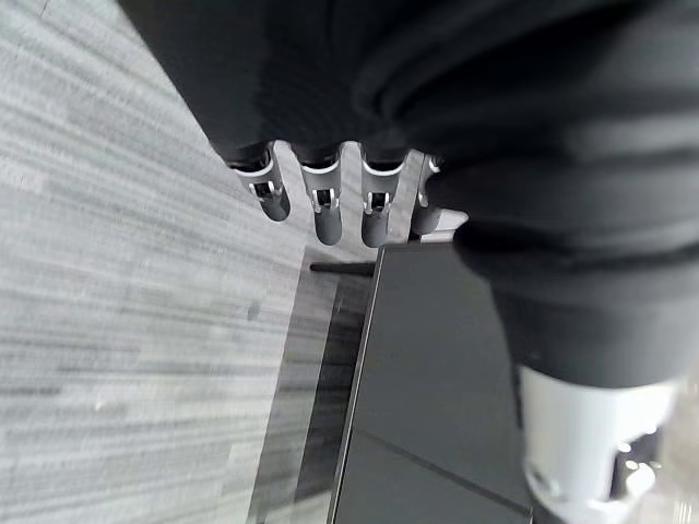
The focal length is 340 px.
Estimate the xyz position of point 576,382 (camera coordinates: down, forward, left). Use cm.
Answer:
(2.0, 6.8, -4.3)

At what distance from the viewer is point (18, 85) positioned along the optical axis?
1.501 ft

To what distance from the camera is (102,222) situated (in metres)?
0.541

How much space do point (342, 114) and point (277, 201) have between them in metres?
0.090

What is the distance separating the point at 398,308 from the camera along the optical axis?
643 mm

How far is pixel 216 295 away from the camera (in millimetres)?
697

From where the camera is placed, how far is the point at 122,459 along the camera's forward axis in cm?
59.5

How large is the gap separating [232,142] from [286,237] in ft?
2.423

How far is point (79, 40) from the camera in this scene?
503 millimetres

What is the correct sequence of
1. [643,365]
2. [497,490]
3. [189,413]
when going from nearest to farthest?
[643,365] < [497,490] < [189,413]

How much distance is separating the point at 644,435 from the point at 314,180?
0.130 metres

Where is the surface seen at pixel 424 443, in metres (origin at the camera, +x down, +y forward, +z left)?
(0.265, 0.564, -0.112)

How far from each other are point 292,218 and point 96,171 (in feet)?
1.264

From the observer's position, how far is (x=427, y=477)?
55.1 cm

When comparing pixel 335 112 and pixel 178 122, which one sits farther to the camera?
pixel 178 122

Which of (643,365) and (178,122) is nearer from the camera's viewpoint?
(643,365)

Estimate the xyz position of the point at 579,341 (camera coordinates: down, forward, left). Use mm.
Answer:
(11, 62, -41)

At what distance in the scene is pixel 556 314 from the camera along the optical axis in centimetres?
6.2

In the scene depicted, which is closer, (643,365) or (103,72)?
(643,365)

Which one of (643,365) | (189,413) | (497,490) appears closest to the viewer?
(643,365)

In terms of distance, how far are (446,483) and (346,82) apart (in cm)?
60.1

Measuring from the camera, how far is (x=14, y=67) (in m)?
0.453

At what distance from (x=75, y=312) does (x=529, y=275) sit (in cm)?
65.4
